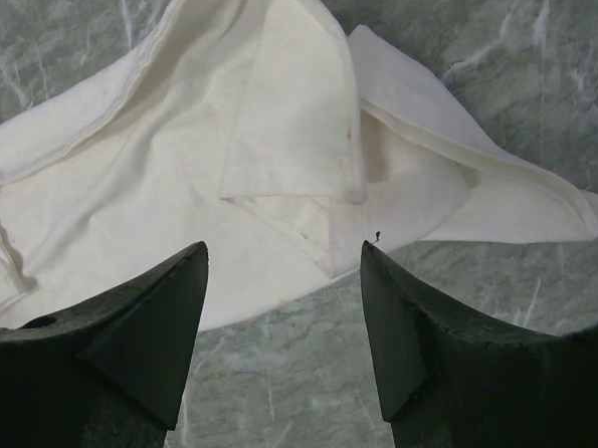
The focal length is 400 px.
1. Advance the TCP 5.1 centimetres along its approach direction: would it remain short of the cloth at pixel 260,134? Write 1 for yes and 0 for no.
1
2. Would the gripper have to move left or right to meet the cloth at pixel 260,134?
left
